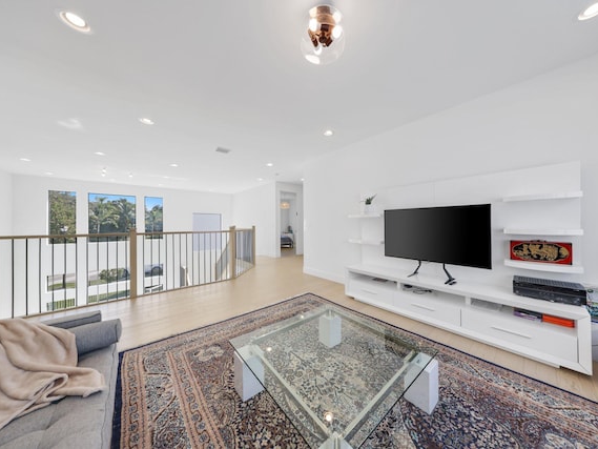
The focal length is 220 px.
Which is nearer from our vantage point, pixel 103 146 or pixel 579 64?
pixel 579 64

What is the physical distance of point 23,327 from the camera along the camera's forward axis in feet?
4.36

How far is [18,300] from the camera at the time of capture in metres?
6.46

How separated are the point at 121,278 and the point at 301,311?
899 cm

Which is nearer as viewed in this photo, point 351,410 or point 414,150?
point 351,410

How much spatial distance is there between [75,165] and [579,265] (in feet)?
28.2

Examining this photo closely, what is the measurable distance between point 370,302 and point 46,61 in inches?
161

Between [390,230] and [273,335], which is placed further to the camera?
[390,230]

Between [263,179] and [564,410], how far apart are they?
6.79 m

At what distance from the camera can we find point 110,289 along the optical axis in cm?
842

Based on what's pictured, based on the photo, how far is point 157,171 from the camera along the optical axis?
237 inches

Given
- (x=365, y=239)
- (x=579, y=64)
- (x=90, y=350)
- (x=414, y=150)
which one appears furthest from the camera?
(x=365, y=239)

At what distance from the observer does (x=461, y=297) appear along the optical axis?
2413 mm

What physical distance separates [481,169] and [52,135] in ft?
19.7

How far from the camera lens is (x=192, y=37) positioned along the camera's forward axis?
1.71 m

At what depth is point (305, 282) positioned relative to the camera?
4272 mm

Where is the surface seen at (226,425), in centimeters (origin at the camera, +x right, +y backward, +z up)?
(-42, -134, -119)

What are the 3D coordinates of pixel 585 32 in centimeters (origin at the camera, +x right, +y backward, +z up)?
(218, -155, 145)

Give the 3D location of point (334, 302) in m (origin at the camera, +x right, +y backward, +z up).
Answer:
(0.54, -3.17, -1.12)

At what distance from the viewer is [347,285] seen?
3.30 meters

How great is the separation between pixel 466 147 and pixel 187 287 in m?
4.67

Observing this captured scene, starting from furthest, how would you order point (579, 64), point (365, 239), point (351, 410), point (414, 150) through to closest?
point (365, 239) → point (414, 150) → point (579, 64) → point (351, 410)

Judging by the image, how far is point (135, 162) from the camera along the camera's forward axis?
512 centimetres
